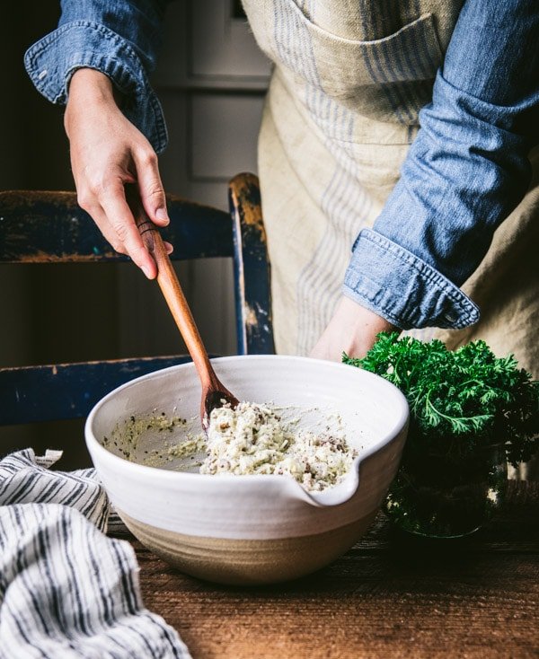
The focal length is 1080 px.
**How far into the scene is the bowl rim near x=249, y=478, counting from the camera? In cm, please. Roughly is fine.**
72 cm.

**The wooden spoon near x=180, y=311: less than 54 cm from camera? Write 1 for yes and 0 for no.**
0

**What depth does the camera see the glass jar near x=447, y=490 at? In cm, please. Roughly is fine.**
Maybe 86 cm.

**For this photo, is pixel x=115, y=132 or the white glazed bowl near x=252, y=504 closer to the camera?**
That's the white glazed bowl near x=252, y=504.

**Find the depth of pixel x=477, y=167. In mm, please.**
1010 mm.

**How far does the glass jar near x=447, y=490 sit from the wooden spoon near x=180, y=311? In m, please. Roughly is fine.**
Around 0.29 m, point to point.

